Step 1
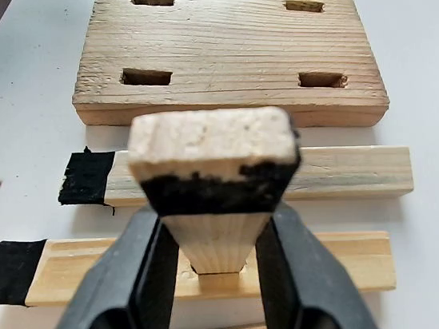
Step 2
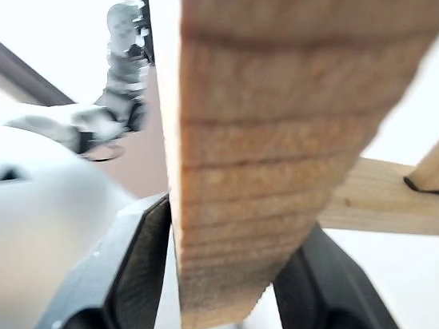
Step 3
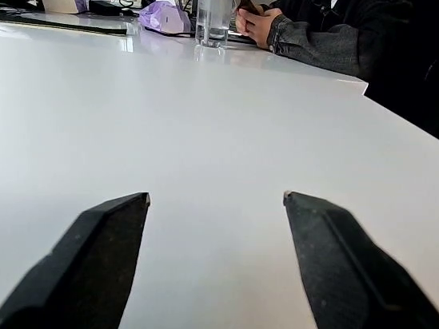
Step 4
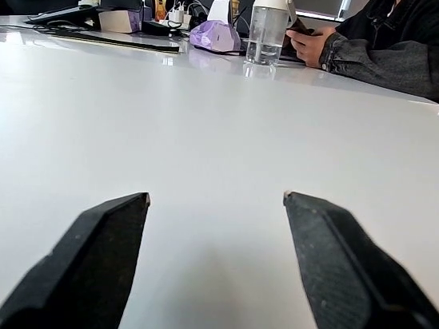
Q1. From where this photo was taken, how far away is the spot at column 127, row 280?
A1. 7.9 cm.

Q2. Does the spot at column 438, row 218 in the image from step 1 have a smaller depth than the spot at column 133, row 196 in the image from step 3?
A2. No.

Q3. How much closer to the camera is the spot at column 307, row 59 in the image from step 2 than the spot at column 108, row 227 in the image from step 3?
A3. 3.6 cm.

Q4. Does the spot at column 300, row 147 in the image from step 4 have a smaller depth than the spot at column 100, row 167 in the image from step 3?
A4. No.

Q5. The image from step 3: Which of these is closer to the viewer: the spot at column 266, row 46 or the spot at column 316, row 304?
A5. The spot at column 316, row 304.

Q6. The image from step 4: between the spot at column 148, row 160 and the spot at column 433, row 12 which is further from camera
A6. The spot at column 433, row 12.

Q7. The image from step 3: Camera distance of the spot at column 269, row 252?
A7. 13.1 cm.

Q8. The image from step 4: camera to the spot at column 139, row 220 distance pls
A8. 9.2 cm.

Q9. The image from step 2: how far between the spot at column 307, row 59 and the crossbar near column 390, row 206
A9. 8.4 cm.

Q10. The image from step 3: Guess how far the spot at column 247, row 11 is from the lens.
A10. 76.3 cm.

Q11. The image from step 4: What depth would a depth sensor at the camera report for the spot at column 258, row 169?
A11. 19.8 cm.

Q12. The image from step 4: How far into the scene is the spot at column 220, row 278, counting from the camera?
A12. 10.9 cm.

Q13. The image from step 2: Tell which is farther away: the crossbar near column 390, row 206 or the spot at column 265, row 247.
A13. The crossbar near column 390, row 206.

